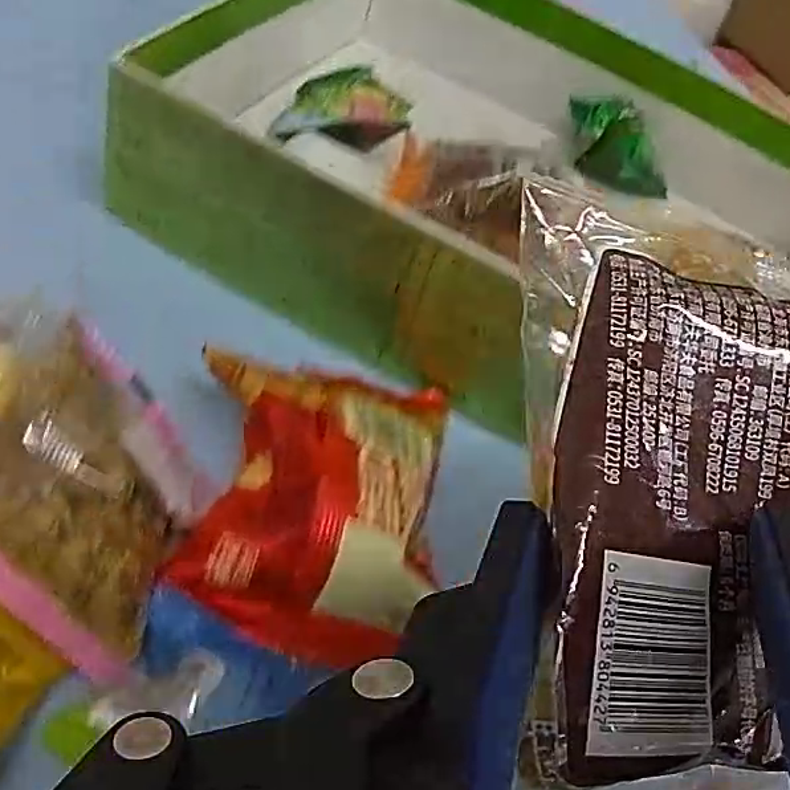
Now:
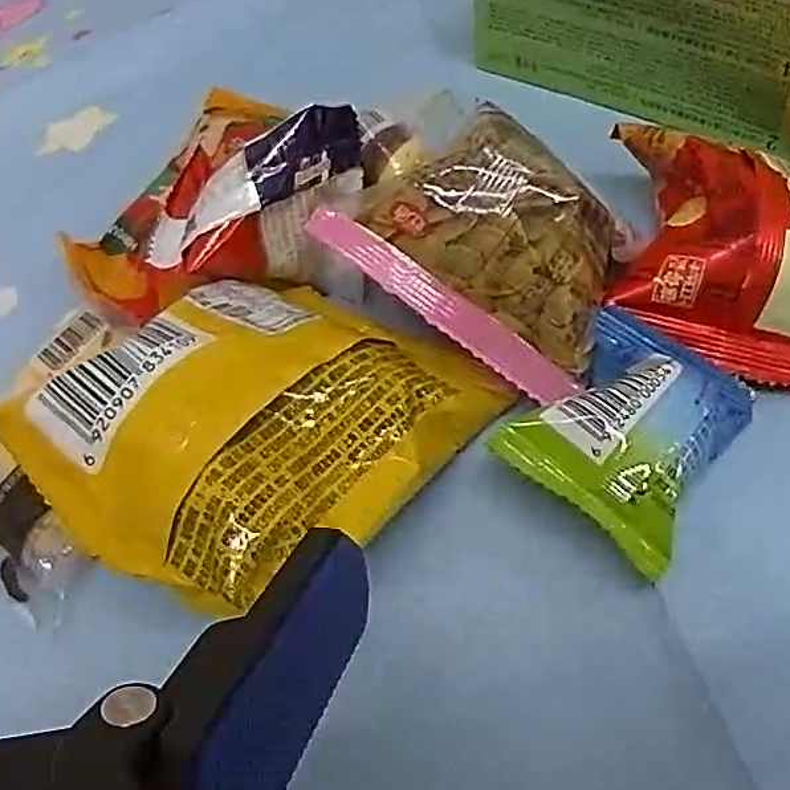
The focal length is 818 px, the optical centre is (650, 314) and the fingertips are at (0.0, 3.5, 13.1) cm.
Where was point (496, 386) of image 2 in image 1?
[56, 657]
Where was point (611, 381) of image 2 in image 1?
[161, 672]
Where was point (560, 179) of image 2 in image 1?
[108, 459]
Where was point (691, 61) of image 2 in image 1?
[304, 258]
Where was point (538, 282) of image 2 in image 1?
[87, 570]
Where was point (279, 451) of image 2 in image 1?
out of view
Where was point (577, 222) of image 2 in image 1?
[124, 511]
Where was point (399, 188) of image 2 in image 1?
out of view
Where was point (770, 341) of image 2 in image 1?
[326, 623]
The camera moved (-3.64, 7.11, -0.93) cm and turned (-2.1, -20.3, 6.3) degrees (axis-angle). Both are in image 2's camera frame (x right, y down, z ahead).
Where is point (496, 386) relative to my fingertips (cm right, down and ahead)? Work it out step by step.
Same point in image 1: (56, 657)
Lens distortion: too large to triangulate
Depth ≈ 20.7 cm
Right of the camera = (x - centre x) · depth / focal length = (496 - 650) · 20.7 / 818 = -3.9 cm
Down from the camera = (y - centre y) · depth / focal length = (386 - 314) · 20.7 / 818 = 1.8 cm
From the fingertips = (right, down, depth) - fingertips = (-3.9, 1.8, 20.7) - (0.0, 3.5, 13.1) = (-3.9, -1.7, 7.6) cm
Is that point where the fingertips would close? no
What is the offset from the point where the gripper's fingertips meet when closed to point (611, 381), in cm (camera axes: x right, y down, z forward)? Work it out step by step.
Same point in image 1: (161, 672)
Lens distortion: too large to triangulate
Depth ≈ 19.5 cm
Right of the camera = (x - centre x) · depth / focal length = (611 - 650) · 19.5 / 818 = -0.9 cm
Down from the camera = (y - centre y) · depth / focal length = (381 - 314) · 19.5 / 818 = 1.6 cm
From the fingertips = (right, down, depth) - fingertips = (-0.9, 1.6, 19.5) - (0.0, 3.5, 13.1) = (-0.9, -1.9, 6.4) cm
Is that point where the fingertips would close? no
